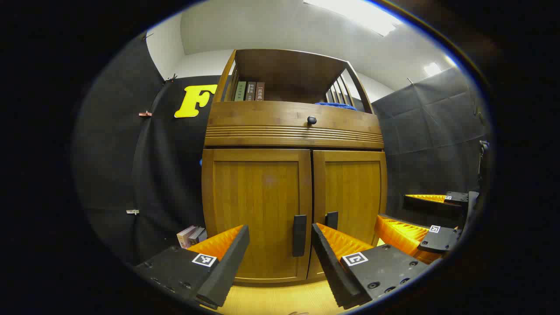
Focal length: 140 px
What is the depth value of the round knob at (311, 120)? About 34.2 centimeters.
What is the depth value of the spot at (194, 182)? About 65.1 centimeters.
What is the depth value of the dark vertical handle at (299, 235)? About 29.1 centimeters.
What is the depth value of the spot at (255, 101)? About 36.3 centimeters.
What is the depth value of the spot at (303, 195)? About 32.9 centimeters.
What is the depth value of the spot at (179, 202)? About 60.3 centimeters.
